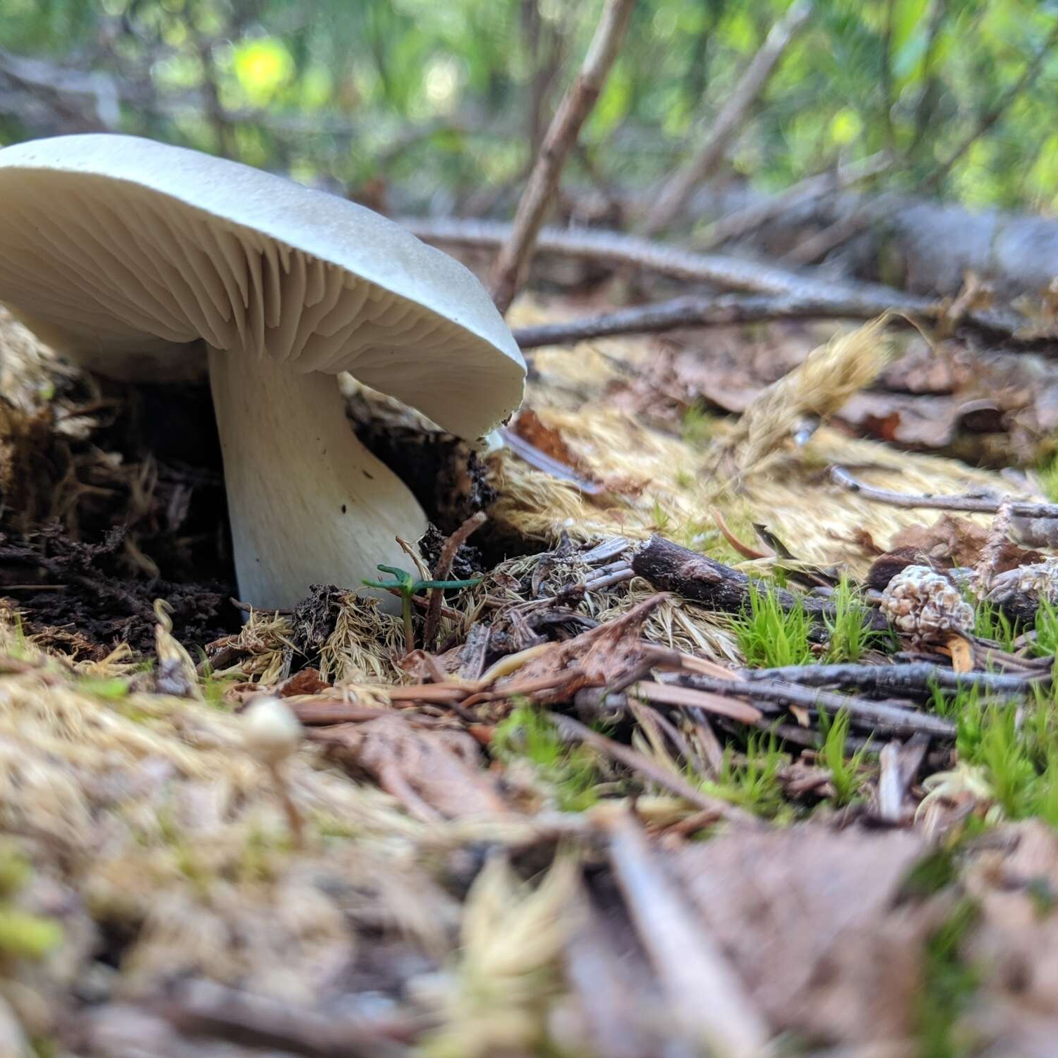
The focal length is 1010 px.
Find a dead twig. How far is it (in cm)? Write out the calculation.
Location: (702, 316)
Edges: (516, 333), (888, 305)
Size in pixels = √((888 − 516)² + (333 − 305)²) = 373 px
Actual size ≈ 7.6 cm
Distance from the camera = focal length × actual size ÷ size in pixels = 1010 × 7.6 ÷ 373 = 20.6 cm
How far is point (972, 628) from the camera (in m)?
0.113
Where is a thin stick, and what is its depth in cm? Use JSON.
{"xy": [732, 276], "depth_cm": 23.5}
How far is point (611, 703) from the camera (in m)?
0.101
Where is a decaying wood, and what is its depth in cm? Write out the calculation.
Location: (902, 679)
Edges: (747, 673), (1045, 682)
Size in pixels = √((1045 − 747)² + (682 − 673)²) = 298 px
Actual size ≈ 3.0 cm
Distance from the camera = focal length × actual size ÷ size in pixels = 1010 × 3.0 ÷ 298 = 10.2 cm
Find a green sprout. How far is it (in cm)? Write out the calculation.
Location: (410, 590)
Edges: (365, 586), (481, 581)
Size in pixels = √((481 − 365)² + (586 − 581)²) = 116 px
Actual size ≈ 1.4 cm
Distance from the camera = focal length × actual size ÷ size in pixels = 1010 × 1.4 ÷ 116 = 12.2 cm
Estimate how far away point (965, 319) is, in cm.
19.9
